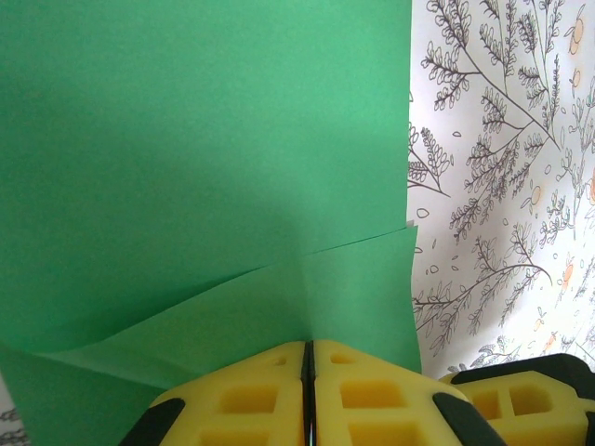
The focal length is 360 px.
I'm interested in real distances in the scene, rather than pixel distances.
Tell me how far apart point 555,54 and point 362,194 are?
0.12 m

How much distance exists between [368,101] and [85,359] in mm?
79

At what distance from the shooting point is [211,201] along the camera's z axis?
0.07m

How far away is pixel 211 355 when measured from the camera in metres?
0.07

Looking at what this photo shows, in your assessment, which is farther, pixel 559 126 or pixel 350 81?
pixel 559 126

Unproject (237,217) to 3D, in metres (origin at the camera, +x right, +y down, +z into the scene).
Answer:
(-0.013, -0.001, 0.072)

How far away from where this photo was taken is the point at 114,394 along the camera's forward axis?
0.07 metres

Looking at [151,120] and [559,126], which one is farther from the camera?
[559,126]

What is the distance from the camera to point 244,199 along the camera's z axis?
0.237ft

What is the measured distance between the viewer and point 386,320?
11.1cm

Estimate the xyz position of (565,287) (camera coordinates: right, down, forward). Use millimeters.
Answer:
(168, 41, 227)

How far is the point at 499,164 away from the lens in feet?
0.44

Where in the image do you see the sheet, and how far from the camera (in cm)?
[204,167], 6.6 cm

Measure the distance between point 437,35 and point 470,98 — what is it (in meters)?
0.03

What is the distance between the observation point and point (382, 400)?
2.77 inches

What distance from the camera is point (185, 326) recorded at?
0.07 meters

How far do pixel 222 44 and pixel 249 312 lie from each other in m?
0.05

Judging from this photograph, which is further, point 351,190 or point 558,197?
point 558,197
